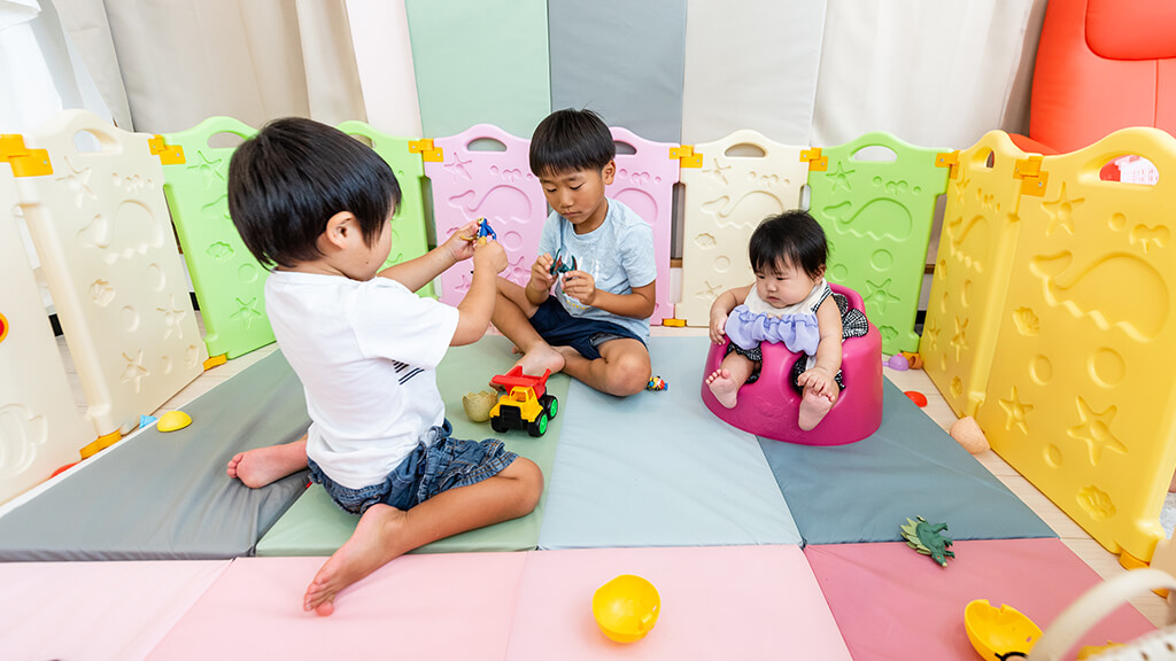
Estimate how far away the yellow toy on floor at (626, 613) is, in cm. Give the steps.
Endpoints: (626, 574), (626, 644)
Physical size ~ 9.9 cm
Apparent size = 644 - 574 = 70 px
Focal length ~ 580 px
Depth = focal length * physical size / apparent size = 580 * 9.9 / 70 = 82.0 cm
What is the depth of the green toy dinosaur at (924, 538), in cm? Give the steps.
Endpoints: (901, 525), (954, 556)
Physical size ~ 10.4 cm
Apparent size = sqrt((954 - 901)**2 + (556 - 525)**2) = 61 px
Depth = focal length * physical size / apparent size = 580 * 10.4 / 61 = 98.9 cm
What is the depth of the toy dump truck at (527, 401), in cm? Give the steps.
Endpoints: (521, 366), (521, 429)
Physical size ~ 14.4 cm
Apparent size = 429 - 366 = 63 px
Depth = focal length * physical size / apparent size = 580 * 14.4 / 63 = 132.6 cm
